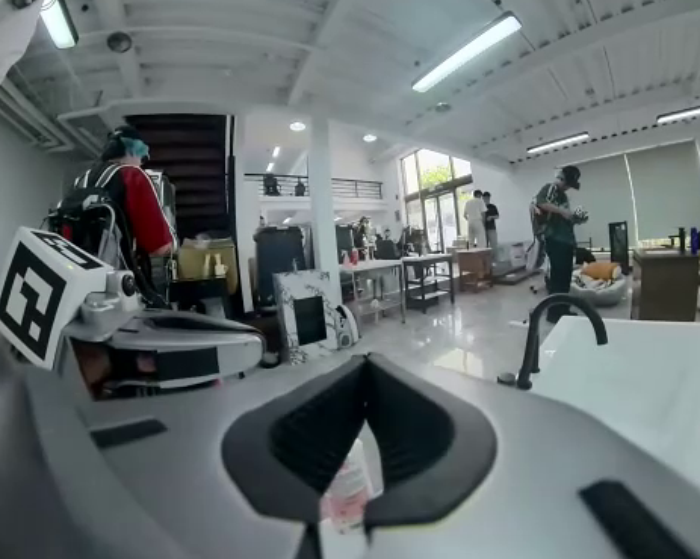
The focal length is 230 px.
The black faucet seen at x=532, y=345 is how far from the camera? roughly 0.50 m
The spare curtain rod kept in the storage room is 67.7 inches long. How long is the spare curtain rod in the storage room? The spare curtain rod is 67.7 inches long.
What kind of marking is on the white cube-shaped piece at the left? It has bold black-and-white square patterns that look like fiducial markers.
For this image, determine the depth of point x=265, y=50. roughly 1.46 m
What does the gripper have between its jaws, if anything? A whitish bottle with pinkish-red markings
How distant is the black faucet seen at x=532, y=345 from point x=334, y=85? roughly 3.06 m
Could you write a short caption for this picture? A gripper's view of a bright, white showroom-like space with several people standing around.
